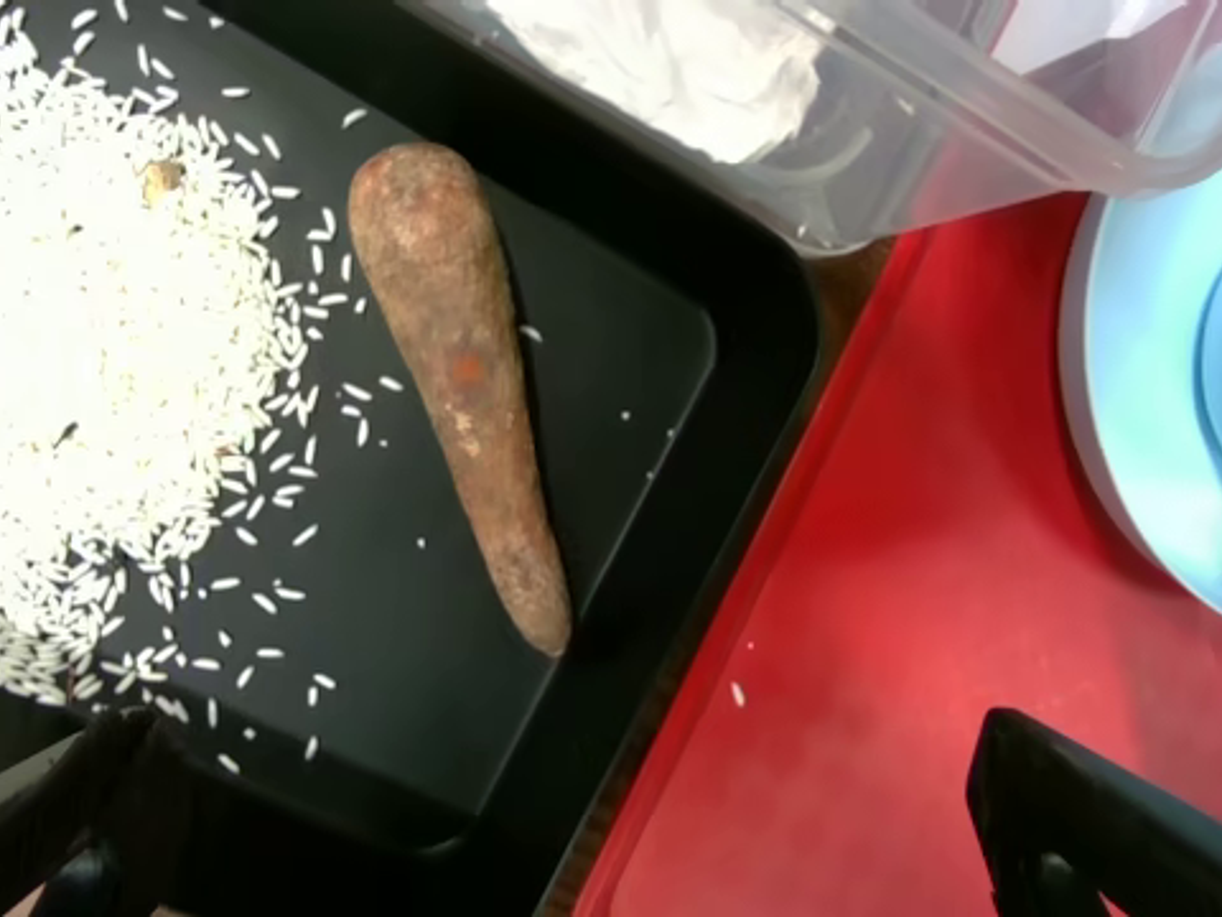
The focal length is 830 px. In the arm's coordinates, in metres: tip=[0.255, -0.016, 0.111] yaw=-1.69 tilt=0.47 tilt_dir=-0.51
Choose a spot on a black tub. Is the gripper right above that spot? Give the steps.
Black tub: pixel (418, 824)
Going straight down, the gripper lands at: (487, 584)
Offset right in the picture ≈ -0.017 m
Offset up in the picture ≈ -0.065 m
Picture right, in the arm's axes = (cos(yaw), sin(yaw)) = (cos(-1.69), sin(-1.69)) = (-0.119, -0.993)
Picture up, in the arm's axes = (-sin(yaw), cos(yaw)) = (0.993, -0.119)
Move = offset right * picture right + offset up * picture up = -0.017 * (-0.119, -0.993) + (-0.065) * (0.993, -0.119) = (-0.063, 0.025) m
Goal = tip + move = (0.255, -0.016) + (-0.063, 0.025) = (0.192, 0.009) m
Length of the move = sqrt((-0.063)^2 + 0.025^2) = 0.068 m
Lined up (within 0.02 m)? 0.068 >= 0.02, so no
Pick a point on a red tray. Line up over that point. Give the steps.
Red tray: pixel (945, 594)
Going straight down, the gripper lands at: (487, 584)
Offset right in the picture ≈ 0.134 m
Offset up in the picture ≈ -0.009 m
Picture right, in the arm's axes = (cos(yaw), sin(yaw)) = (cos(-1.69), sin(-1.69)) = (-0.119, -0.993)
Picture up, in the arm's axes = (-sin(yaw), cos(yaw)) = (0.993, -0.119)
Move = offset right * picture right + offset up * picture up = 0.134 * (-0.119, -0.993) + (-0.009) * (0.993, -0.119) = (-0.025, -0.132) m
Goal = tip + move = (0.255, -0.016) + (-0.025, -0.132) = (0.230, -0.148) m
Length of the move = sqrt((-0.025)^2 + (-0.132)^2) = 0.134 m
Lined up before the move (within 0.02 m)? 0.134 >= 0.02, so no
